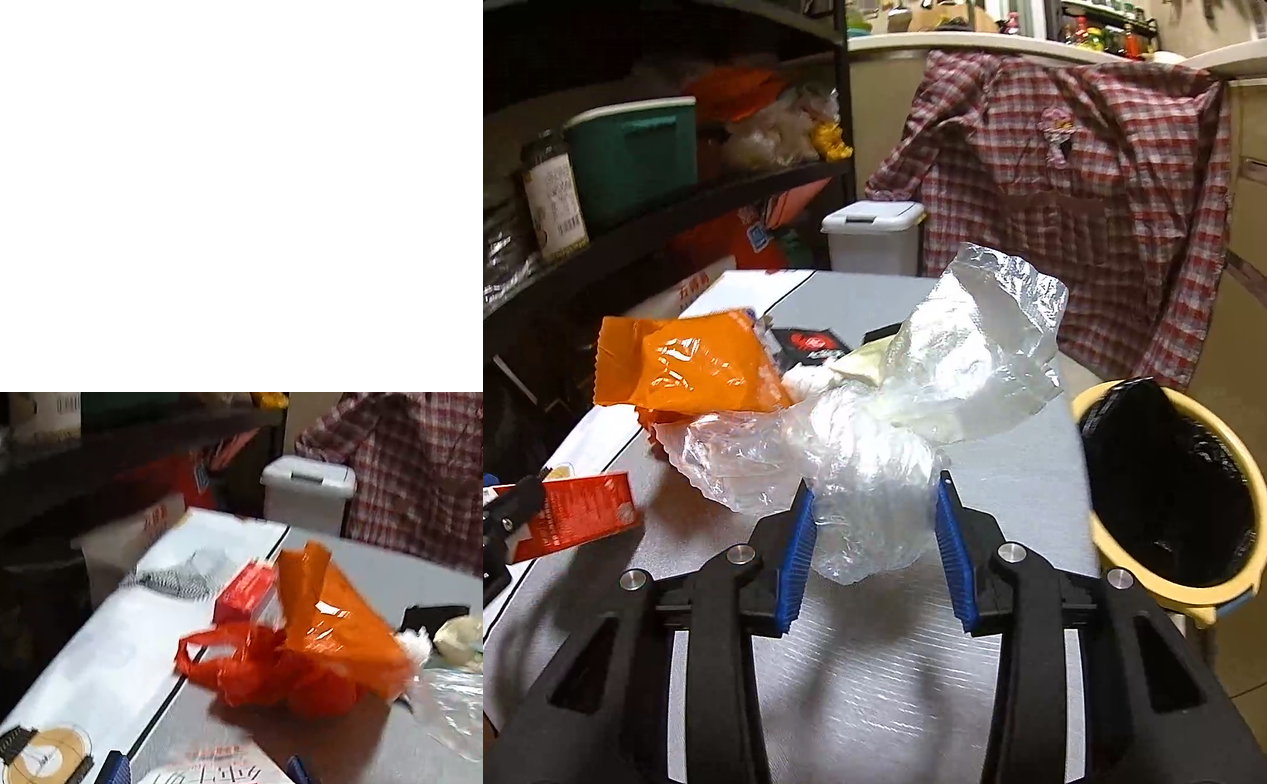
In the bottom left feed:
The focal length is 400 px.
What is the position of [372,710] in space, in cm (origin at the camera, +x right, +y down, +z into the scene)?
(9.9, 8.8, 27.9)

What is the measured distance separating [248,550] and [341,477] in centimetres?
42.9

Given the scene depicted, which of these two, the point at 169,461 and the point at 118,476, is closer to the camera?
the point at 118,476

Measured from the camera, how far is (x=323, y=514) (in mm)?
819

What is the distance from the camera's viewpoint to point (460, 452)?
0.85 metres

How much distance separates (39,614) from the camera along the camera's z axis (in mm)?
428

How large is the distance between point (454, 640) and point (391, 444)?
0.78m

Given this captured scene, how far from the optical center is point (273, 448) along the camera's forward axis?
1.00m

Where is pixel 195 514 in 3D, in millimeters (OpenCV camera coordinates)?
(-63, -106, 560)

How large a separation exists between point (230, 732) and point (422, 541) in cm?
92.8

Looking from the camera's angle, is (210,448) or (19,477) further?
(210,448)

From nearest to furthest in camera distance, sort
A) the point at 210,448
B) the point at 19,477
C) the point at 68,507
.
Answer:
the point at 19,477, the point at 68,507, the point at 210,448

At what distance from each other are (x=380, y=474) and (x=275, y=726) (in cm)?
86.0

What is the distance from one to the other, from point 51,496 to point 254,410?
0.60 m

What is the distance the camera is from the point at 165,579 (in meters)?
0.41

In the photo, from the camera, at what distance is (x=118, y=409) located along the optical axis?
373mm

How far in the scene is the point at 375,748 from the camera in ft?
0.81

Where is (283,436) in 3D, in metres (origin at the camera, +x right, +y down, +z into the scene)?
(0.113, -0.399, 0.990)

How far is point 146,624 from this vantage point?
34.1 cm

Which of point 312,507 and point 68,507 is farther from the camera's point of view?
point 312,507

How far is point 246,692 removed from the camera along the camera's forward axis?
0.24m

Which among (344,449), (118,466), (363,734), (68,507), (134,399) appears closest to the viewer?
(363,734)

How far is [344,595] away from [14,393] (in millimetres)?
292
